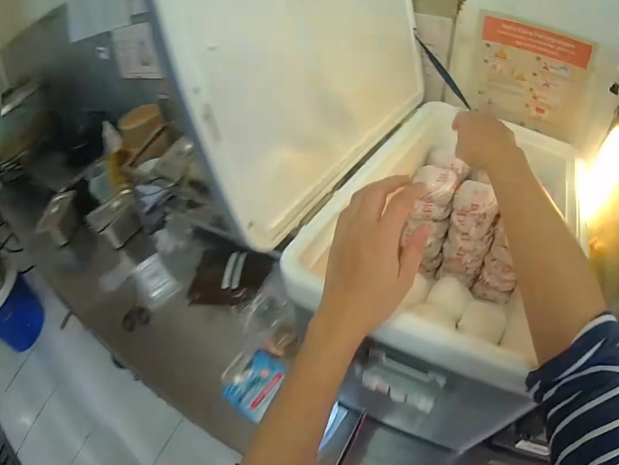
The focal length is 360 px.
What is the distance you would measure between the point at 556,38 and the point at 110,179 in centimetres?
113.2

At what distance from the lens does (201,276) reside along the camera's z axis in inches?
30.93

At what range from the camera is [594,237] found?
13.51 inches

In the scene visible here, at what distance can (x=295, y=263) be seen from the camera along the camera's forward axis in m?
0.356

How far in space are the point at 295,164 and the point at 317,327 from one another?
18.5cm

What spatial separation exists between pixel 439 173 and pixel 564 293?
0.391 metres

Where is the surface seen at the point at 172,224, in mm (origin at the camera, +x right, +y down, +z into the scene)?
(-389, -24, 949)

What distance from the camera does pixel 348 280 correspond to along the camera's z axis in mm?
277

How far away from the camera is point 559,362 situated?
184 millimetres

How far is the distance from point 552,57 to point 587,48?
0.071 metres

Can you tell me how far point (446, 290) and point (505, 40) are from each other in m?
0.464

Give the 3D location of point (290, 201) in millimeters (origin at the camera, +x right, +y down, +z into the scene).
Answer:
(-21, -33, 386)

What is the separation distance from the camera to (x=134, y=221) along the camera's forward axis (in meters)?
0.882

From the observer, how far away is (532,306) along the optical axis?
0.233 meters

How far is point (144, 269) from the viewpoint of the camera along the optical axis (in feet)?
2.675

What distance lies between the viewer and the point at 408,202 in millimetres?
287

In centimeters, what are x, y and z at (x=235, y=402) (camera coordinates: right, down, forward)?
(-14.5, 29.5, 57.2)
